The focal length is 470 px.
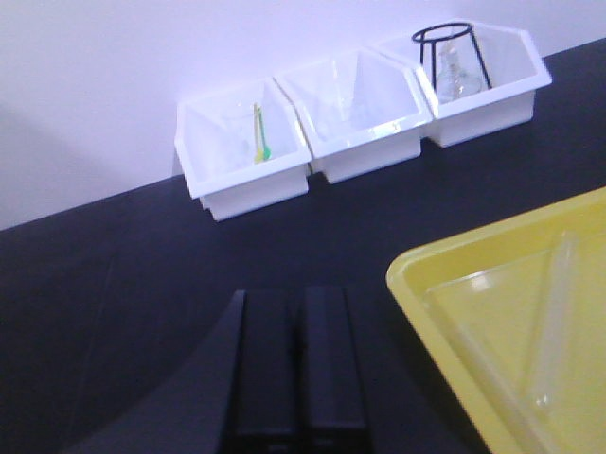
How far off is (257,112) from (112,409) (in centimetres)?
41.0

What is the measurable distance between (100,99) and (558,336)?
0.665 metres

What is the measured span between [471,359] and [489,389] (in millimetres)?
27

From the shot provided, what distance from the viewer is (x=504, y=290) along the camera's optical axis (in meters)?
0.385

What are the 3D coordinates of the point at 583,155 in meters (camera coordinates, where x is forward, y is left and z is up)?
(0.529, -0.328, 0.058)

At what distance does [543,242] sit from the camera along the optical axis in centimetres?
40.8

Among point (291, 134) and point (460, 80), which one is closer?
point (291, 134)

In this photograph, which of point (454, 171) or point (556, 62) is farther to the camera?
point (556, 62)

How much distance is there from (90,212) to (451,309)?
0.586 metres

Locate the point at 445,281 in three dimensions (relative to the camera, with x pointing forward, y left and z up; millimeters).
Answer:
(408, -133, -66)

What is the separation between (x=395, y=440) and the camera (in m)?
0.069

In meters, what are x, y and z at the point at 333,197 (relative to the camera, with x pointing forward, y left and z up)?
(0.591, -0.052, 0.012)

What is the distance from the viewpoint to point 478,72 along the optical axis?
2.232 feet

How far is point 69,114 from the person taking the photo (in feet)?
2.346

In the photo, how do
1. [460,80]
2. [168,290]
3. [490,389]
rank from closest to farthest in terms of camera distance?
1. [490,389]
2. [168,290]
3. [460,80]

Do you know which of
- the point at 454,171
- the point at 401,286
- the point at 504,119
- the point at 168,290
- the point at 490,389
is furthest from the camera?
the point at 504,119

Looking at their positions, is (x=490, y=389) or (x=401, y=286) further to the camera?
(x=401, y=286)

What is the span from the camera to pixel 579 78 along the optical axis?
714 mm

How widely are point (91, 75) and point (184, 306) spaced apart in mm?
415

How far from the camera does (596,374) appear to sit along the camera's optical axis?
30.7 centimetres

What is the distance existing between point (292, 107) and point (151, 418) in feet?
1.787

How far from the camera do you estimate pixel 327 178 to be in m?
0.625

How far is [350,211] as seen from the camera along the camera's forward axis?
552mm
